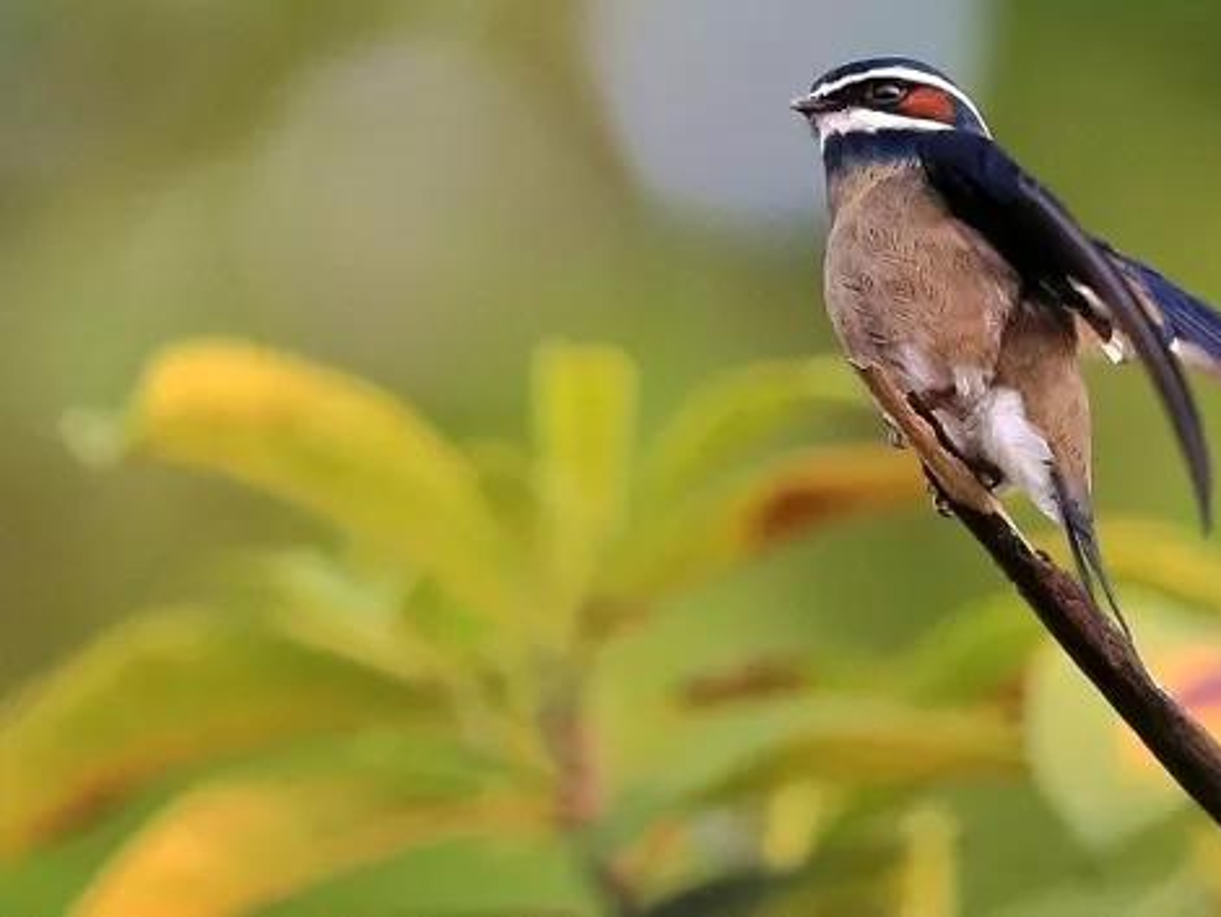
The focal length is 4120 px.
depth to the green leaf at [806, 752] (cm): 85
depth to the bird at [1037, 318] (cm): 75
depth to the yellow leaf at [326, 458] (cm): 92
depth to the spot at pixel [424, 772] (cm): 91
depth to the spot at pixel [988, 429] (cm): 74
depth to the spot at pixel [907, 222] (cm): 76
